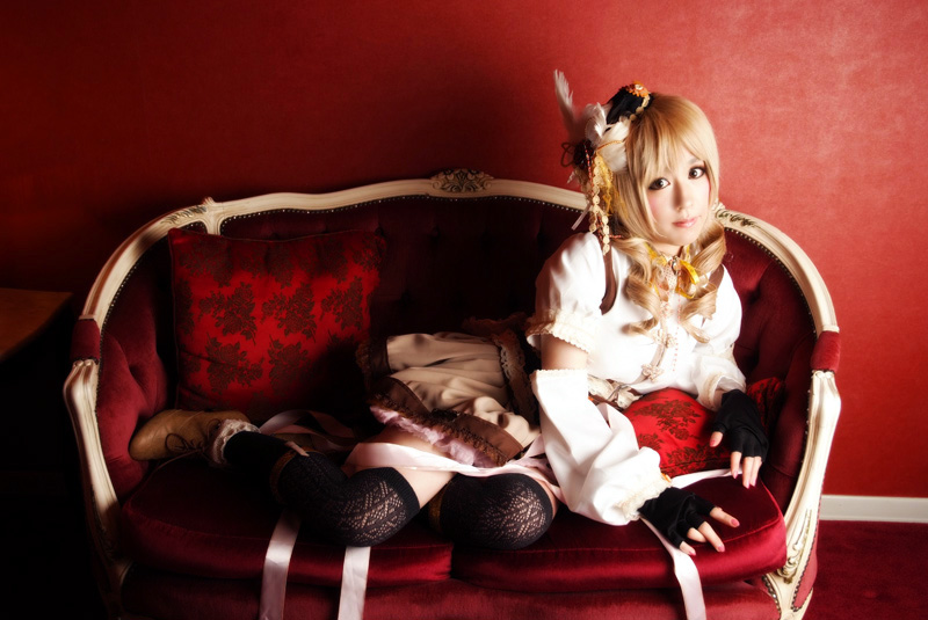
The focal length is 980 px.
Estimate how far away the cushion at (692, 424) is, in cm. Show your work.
Opposite edges: (626, 415), (784, 386)
Physical span ≈ 32.1 cm
Apparent span = √((784 - 626)² + (415 - 386)²) = 161 px
Distance from the camera = focal length · physical span / apparent span = 980 · 32.1 / 161 = 195.4 cm
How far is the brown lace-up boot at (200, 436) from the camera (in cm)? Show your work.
Opposite edges: (141, 427), (256, 429)
Physical span ≈ 22.9 cm
Apparent span = √((256 - 141)² + (429 - 427)²) = 115 px
Distance from the camera = focal length · physical span / apparent span = 980 · 22.9 / 115 = 195.1 cm
